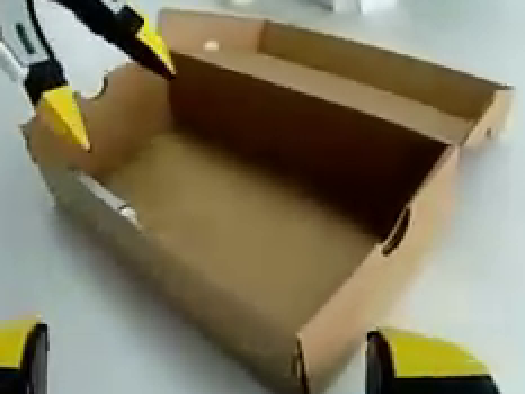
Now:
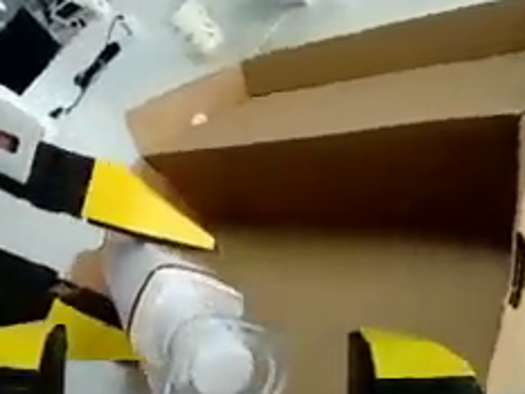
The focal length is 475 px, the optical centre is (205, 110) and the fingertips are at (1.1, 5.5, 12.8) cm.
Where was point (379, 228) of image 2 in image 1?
[294, 177]
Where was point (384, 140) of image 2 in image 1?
[346, 114]
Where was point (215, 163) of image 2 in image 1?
[205, 74]
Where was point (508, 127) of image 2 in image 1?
[434, 149]
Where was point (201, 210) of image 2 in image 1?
[173, 102]
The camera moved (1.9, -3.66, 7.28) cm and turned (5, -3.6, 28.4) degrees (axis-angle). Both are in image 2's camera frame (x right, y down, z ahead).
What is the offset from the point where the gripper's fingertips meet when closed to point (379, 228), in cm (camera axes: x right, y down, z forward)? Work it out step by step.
Same point in image 1: (294, 177)
Lens distortion: too large to triangulate
Estimated depth ~ 28.4 cm
Right of the camera ~ 11.2 cm
Down from the camera ~ 7.6 cm
Offset = (right, down, depth) - fingertips = (11.2, 7.6, 28.4) - (1.1, 5.5, 12.8) = (10.1, 2.1, 15.6) cm
Between the fingers? no
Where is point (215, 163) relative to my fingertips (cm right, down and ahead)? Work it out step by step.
Same point in image 1: (205, 74)
Lens distortion: small
With the camera's turn undone = (205, 74) rotated by (-5, 3.6, -28.4) degrees = (227, 111)
Shift in y = 111 - 163 = -52 px
Pixels from centre = 111 - 110 = 1 px
Depth = (focal length * move down - pixels from centre * move ahead) / shift = (475 * (-3.66) - 1 * 7.28) / (-52) = (-1738.5 - 7.28) / (-52) = -1745.78 / (-52) = 33.6 cm
Right of the camera = (x - centre x) * depth / focal length = (215 - 205) * 33.6 / 475 = 0.7 cm
Down from the camera = (y - centre y) * depth / focal length = (163 - 110) * 33.6 / 475 = 3.7 cm
Offset = (right, down, depth) - fingertips = (0.7, 3.7, 33.6) - (1.1, 5.5, 12.8) = (-0.4, -1.8, 20.8) cm
Between the fingers? no
